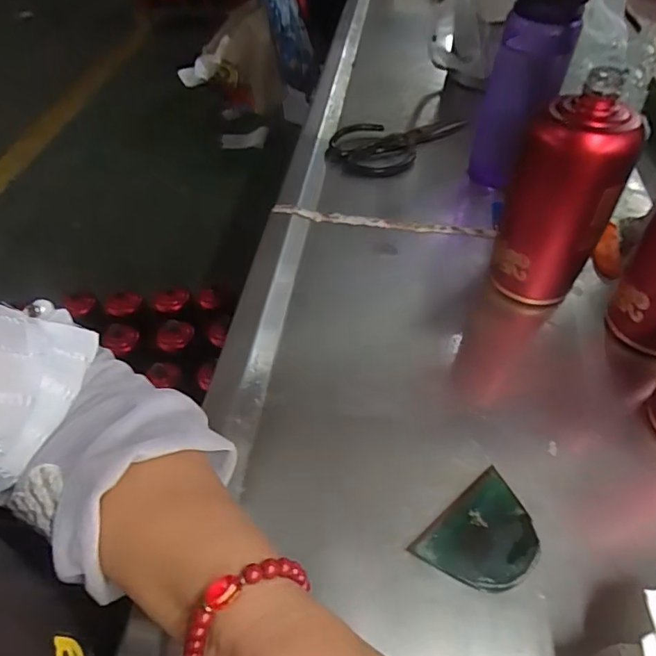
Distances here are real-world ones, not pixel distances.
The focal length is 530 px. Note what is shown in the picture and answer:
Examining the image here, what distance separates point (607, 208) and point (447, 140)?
33.1 cm

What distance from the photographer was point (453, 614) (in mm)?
301

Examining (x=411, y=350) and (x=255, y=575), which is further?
(x=411, y=350)

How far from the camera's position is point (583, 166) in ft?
1.30

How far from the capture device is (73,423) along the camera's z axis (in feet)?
0.91

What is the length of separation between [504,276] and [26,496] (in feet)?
1.32

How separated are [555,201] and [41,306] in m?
0.38

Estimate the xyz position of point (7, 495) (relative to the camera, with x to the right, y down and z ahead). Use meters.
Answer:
(-0.178, 0.094, 0.289)

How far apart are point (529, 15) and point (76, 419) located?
0.54m

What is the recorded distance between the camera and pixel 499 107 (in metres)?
0.61

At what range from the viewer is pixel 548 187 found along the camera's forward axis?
422 mm

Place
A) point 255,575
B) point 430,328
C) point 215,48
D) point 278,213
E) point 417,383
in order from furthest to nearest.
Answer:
point 215,48 → point 417,383 → point 430,328 → point 278,213 → point 255,575

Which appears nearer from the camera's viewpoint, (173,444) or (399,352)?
(173,444)

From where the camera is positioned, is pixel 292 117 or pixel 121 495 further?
pixel 292 117

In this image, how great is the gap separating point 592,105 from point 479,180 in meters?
0.27

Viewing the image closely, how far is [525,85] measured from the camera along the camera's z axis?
1.888ft

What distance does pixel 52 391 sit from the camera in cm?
27.8

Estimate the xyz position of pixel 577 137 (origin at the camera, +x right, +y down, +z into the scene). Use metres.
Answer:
(0.182, -0.139, 0.391)

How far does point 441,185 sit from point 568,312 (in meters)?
0.22

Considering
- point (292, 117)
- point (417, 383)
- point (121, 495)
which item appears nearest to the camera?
point (121, 495)

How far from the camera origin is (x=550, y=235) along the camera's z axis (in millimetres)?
438

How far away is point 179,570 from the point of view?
0.729 ft

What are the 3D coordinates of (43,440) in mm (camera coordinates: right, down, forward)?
(-151, 60, 277)
